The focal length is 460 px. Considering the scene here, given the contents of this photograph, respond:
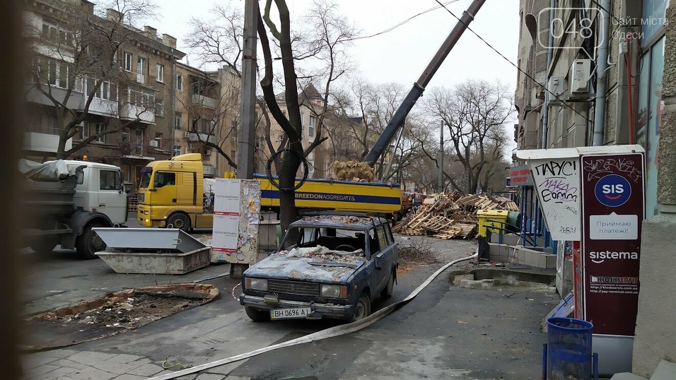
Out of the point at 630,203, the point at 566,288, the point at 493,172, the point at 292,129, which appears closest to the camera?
the point at 630,203

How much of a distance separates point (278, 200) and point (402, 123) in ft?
20.4

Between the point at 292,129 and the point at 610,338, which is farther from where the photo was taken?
the point at 292,129

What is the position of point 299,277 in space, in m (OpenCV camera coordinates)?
(-0.53, 1.22, 6.33)

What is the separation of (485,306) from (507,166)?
61.5 metres

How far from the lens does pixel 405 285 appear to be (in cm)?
1059

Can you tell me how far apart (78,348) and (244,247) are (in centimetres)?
451

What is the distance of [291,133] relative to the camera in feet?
36.6

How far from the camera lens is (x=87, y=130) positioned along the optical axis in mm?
33125

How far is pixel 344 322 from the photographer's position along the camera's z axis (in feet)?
22.4

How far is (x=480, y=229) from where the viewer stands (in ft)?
54.4

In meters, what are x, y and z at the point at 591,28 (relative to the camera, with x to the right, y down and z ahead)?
(5.28, -3.36, 9.52)

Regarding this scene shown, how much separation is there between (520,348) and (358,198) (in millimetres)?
13983

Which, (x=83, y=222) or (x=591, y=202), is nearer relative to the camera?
(x=591, y=202)

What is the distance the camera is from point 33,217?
117cm

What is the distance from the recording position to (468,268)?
12.4 meters

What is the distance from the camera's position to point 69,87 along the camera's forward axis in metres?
21.3

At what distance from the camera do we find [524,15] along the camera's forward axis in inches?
973

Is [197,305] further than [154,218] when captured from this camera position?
No

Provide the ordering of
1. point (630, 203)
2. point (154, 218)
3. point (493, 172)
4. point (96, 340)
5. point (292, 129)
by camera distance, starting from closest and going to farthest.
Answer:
point (630, 203) < point (96, 340) < point (292, 129) < point (154, 218) < point (493, 172)

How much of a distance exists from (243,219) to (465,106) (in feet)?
134

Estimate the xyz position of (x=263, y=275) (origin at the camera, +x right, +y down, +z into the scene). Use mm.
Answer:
(-1053, 1220, 6488)

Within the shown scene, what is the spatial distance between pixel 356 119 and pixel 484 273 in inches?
2504
